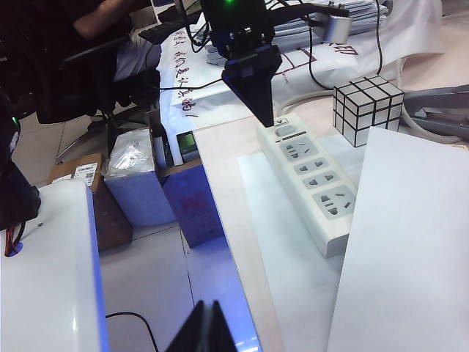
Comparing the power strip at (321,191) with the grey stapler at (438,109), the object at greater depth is the grey stapler.
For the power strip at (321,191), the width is 5.8 cm.
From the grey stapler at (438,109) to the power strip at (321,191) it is 18.9 cm.
